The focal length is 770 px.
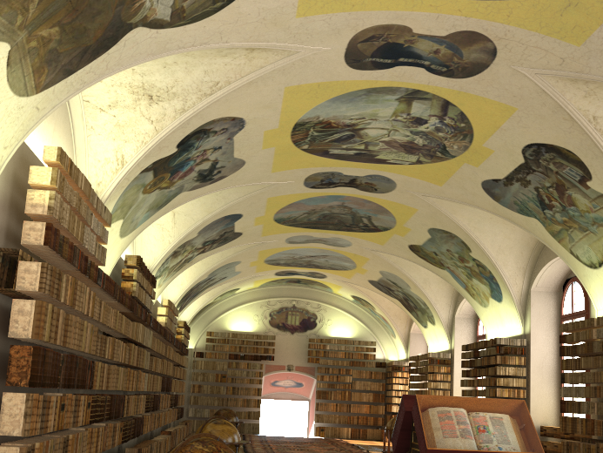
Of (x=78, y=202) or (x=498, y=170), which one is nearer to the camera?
(x=78, y=202)

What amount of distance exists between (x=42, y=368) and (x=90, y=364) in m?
3.22

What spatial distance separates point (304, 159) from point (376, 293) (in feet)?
61.6

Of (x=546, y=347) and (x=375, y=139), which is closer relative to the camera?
(x=375, y=139)

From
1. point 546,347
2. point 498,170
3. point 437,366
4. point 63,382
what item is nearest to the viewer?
point 63,382

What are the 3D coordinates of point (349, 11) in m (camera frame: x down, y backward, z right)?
(-3.09, -11.26, 0.69)

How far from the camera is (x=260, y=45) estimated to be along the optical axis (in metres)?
11.7

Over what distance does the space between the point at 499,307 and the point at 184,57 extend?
14717 millimetres

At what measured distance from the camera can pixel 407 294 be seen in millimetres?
31207

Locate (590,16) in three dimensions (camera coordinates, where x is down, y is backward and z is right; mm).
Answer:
(-2901, -10680, 3995)

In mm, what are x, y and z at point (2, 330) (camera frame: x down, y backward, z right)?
(1333, -9941, -3823)

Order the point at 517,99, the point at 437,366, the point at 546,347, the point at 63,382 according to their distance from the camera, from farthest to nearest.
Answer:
the point at 437,366 > the point at 546,347 > the point at 517,99 > the point at 63,382

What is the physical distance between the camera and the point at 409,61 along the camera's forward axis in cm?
1300

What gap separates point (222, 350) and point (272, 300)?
369 centimetres

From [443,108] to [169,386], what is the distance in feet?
53.1

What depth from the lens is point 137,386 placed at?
18.7 metres

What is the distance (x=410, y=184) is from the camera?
64.5 ft

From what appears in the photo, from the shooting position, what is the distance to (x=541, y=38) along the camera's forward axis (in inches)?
456

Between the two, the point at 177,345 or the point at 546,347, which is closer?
the point at 546,347

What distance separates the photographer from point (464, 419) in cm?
813

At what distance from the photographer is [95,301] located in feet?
41.6

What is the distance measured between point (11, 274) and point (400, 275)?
20871 millimetres

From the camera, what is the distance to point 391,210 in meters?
22.4
